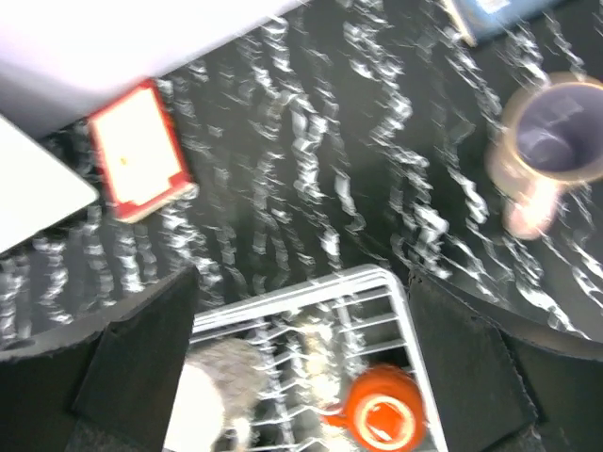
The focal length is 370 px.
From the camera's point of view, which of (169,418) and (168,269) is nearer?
(169,418)

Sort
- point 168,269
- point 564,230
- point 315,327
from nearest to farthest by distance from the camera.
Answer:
point 564,230
point 315,327
point 168,269

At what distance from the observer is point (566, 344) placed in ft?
0.24

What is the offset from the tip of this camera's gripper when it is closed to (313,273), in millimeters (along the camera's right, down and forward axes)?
(12, 37, 331)

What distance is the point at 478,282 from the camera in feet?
1.37

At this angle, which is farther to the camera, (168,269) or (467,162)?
(168,269)

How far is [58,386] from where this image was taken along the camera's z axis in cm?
6.6

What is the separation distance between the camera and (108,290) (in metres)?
0.59

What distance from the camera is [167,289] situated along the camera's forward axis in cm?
11.8

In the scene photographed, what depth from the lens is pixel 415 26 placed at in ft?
1.53

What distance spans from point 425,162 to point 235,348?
0.32 meters

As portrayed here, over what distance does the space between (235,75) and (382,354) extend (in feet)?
1.44

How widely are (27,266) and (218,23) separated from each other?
1.744 ft

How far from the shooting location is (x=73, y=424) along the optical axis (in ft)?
0.23

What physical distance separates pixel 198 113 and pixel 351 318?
37.8 cm

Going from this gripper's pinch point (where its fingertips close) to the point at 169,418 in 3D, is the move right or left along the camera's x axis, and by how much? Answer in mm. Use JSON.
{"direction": "left", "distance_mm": 43}

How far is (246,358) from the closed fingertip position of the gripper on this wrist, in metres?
0.31

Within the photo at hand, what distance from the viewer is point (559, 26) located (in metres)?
0.41

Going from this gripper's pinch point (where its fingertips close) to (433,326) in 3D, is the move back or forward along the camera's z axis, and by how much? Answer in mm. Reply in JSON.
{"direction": "back", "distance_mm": 29}

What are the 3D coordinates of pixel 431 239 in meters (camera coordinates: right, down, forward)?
(0.150, 0.011, 0.437)

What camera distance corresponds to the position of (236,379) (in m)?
0.39

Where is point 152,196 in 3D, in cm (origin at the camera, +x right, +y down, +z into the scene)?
(-23.0, -5.1, 55.3)

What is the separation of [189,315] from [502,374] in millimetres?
106

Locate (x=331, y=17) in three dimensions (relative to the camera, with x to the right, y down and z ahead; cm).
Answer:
(3.6, -29.4, 50.6)

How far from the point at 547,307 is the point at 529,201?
13.6 cm

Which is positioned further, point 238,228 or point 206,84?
point 206,84

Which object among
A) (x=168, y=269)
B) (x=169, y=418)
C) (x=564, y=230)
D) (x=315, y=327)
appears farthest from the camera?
(x=168, y=269)
